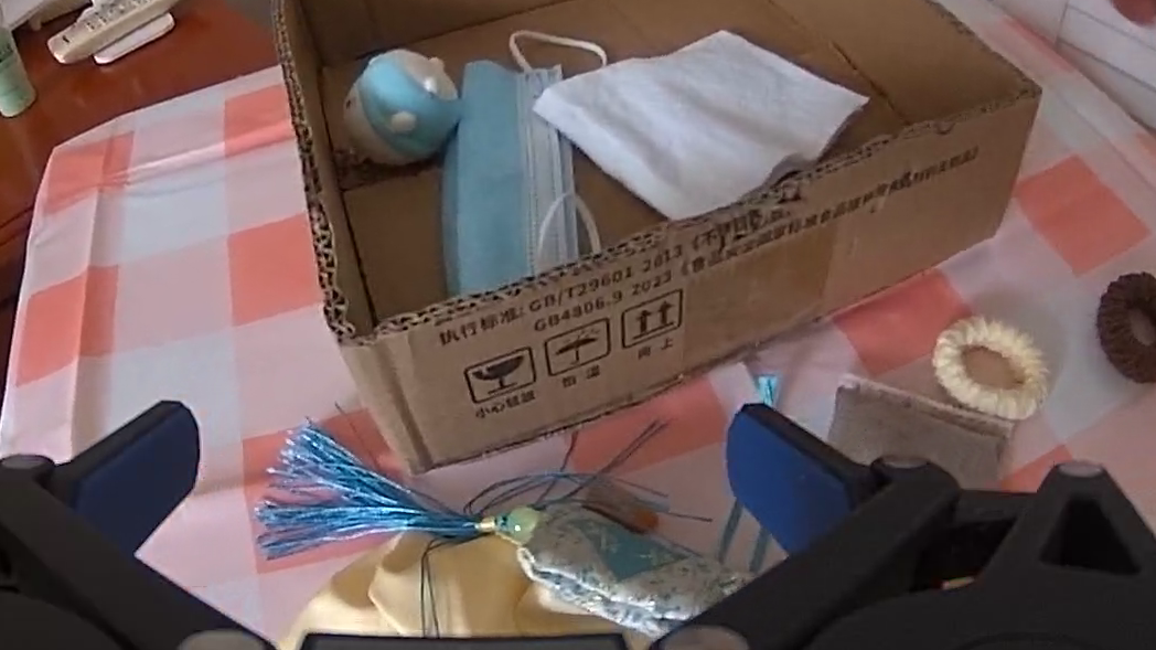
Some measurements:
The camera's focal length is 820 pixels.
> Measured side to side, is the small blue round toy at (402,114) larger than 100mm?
no
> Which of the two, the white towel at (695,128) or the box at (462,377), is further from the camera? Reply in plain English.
The farther one is the white towel.
